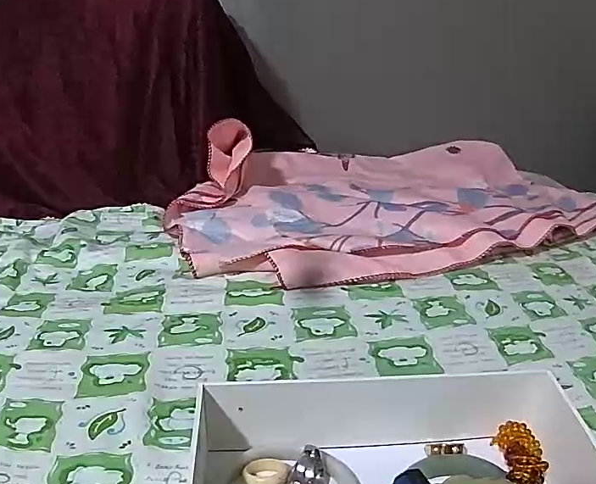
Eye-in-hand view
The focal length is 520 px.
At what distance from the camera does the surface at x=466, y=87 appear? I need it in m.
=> 0.811 meters
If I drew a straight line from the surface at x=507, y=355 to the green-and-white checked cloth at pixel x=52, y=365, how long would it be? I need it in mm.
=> 311 millimeters
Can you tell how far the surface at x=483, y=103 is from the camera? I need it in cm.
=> 82.3 centimeters
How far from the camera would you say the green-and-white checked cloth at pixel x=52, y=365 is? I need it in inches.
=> 12.2 inches
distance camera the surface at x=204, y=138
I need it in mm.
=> 578 millimeters
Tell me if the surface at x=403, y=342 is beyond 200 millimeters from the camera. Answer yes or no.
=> yes
